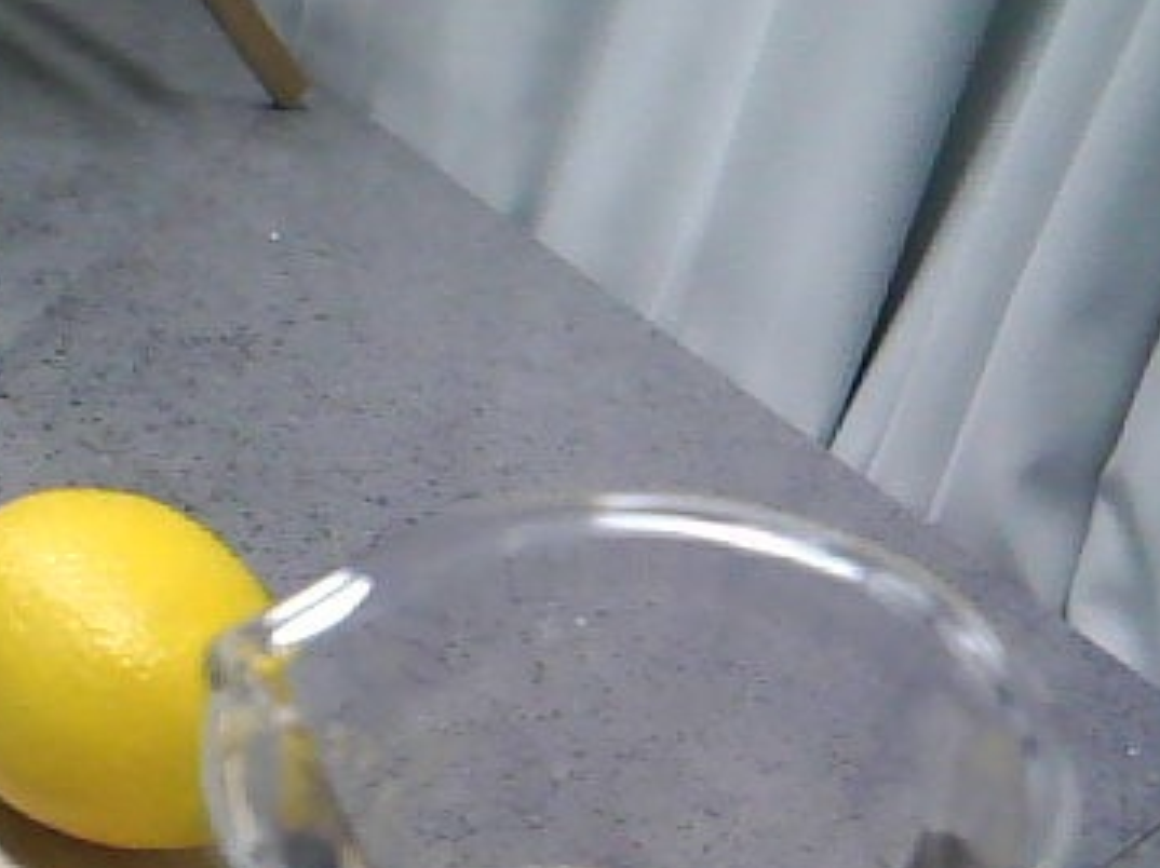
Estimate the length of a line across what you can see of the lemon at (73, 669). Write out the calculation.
Physical size: about 6.7 cm
Opposite edges: (35, 819), (121, 490)
Size in pixels = sqrt((121 - 35)^2 + (819 - 490)^2) = 340 px
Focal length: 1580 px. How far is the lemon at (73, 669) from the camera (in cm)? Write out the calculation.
Distance = focal length * physical size / size in pixels = 1580 * 6.7 / 340 = 31.1 cm
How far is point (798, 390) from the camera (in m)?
0.666
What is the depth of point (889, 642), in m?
0.114
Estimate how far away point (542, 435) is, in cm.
58.6
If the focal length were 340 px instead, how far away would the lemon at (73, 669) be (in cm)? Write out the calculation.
Distance = focal length * physical size / size in pixels = 340 * 6.7 / 340 = 6.7 cm
